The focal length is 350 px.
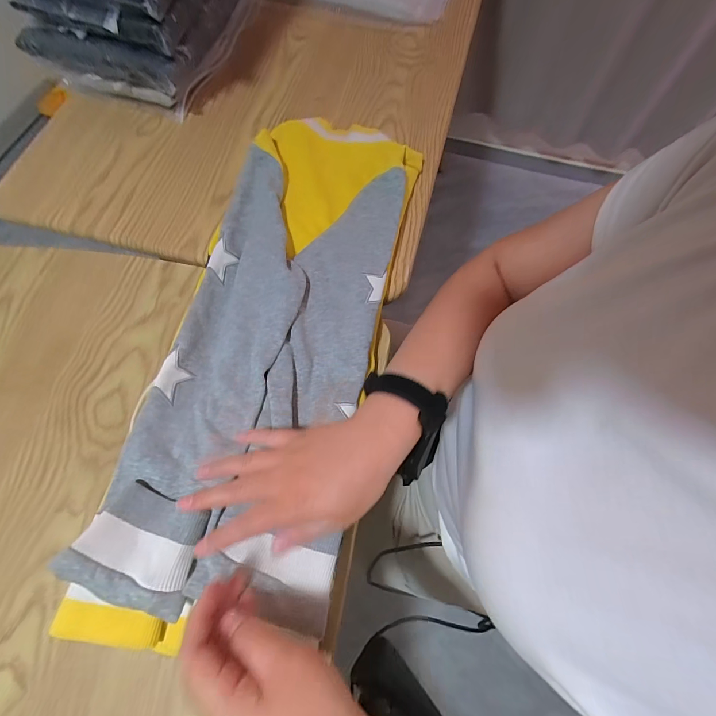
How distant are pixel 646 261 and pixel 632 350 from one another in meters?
0.054

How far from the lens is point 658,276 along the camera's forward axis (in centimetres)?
18.3

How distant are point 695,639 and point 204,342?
1.334 feet

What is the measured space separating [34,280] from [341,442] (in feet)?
1.498

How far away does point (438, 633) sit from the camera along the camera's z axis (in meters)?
0.897

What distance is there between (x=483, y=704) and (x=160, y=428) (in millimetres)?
1044

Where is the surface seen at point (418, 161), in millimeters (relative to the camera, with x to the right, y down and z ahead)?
(81, -263, 464)

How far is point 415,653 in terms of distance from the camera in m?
0.879

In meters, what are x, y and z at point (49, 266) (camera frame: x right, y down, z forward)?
(-0.390, -0.116, 0.438)

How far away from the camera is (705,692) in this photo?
133mm

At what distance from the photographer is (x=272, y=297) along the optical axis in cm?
36.5

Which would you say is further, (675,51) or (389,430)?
(675,51)

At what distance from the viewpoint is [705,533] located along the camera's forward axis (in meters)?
0.141

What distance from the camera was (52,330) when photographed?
41.2 centimetres

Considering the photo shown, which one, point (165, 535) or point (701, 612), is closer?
point (701, 612)

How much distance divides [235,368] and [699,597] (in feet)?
1.157

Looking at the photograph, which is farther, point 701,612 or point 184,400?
point 184,400

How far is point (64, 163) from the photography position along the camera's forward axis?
49.1cm

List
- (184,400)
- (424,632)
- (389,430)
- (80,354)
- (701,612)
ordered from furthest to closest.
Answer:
(424,632), (80,354), (184,400), (389,430), (701,612)

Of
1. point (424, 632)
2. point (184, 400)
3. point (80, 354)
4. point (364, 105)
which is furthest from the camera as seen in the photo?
point (424, 632)

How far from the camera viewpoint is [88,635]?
28.0cm

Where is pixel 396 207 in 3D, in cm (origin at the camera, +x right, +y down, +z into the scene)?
(4.6, -18.0, 41.3)

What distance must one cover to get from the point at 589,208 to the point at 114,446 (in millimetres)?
488
